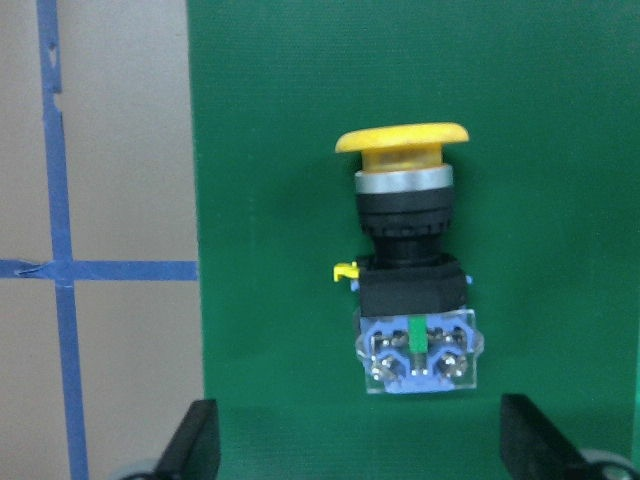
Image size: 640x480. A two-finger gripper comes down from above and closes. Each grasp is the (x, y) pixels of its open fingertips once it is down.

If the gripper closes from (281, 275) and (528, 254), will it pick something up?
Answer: Yes

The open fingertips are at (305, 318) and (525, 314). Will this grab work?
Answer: Yes

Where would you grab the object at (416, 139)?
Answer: [[316, 275], [490, 254]]

